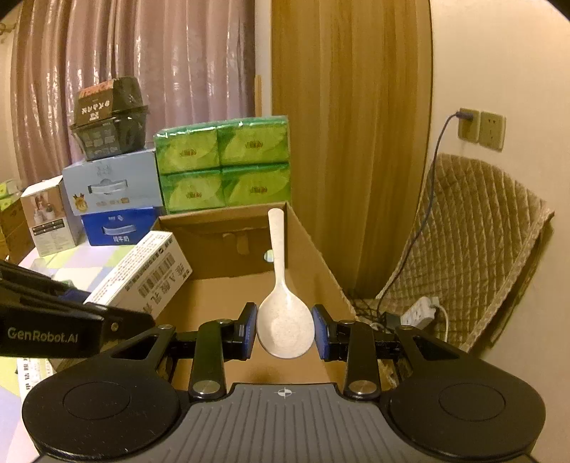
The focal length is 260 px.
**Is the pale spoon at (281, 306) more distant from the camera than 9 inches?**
no

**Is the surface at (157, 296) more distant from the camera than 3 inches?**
yes

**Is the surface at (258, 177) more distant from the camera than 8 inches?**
yes

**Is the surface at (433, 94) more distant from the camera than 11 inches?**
yes

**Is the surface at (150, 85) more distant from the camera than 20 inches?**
yes

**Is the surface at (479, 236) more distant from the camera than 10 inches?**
yes

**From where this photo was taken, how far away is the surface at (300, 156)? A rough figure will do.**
28 inches

